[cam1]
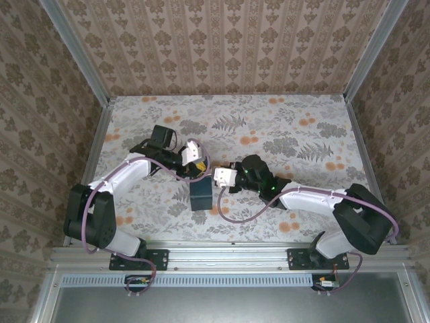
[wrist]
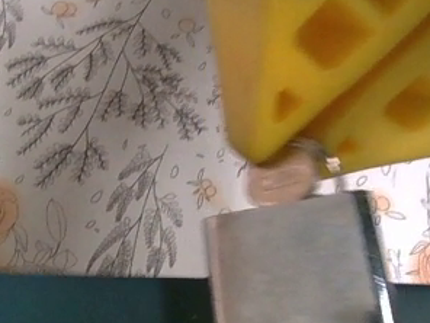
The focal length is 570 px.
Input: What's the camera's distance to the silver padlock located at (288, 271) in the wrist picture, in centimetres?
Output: 9.3cm.
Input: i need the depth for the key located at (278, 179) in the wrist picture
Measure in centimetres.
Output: 10.7cm.
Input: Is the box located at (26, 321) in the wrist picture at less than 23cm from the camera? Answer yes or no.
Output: Yes.
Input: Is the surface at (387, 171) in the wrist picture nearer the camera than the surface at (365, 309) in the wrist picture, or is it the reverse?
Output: The surface at (365, 309) in the wrist picture.
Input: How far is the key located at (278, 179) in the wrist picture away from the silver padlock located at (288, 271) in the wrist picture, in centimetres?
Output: 2.0cm.
